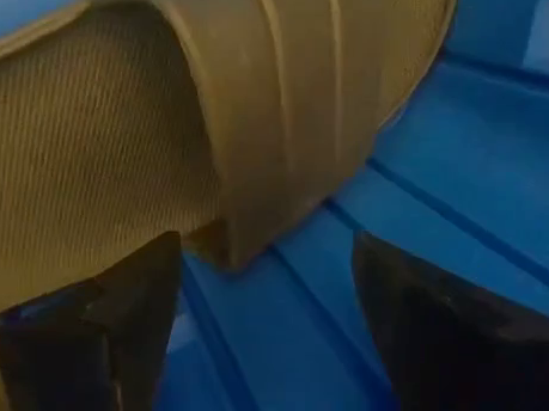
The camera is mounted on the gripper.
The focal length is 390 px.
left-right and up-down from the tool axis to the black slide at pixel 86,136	5.4 cm left / 3.1 cm up
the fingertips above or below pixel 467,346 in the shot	above
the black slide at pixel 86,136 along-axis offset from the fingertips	2.1 cm
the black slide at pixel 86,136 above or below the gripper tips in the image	above
